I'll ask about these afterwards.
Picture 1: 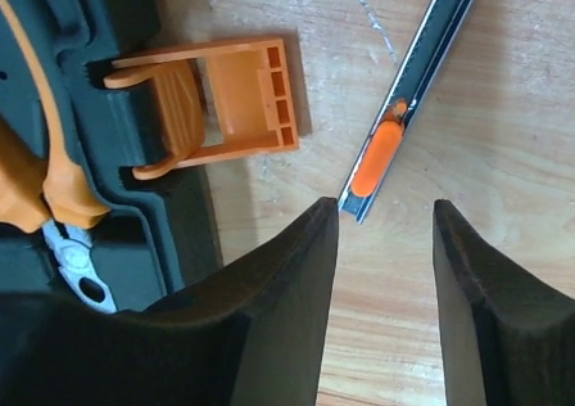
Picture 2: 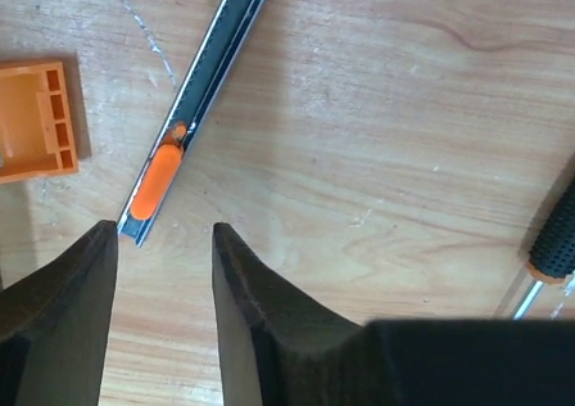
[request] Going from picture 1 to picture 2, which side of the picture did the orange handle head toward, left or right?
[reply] left
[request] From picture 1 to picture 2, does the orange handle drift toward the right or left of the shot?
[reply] left
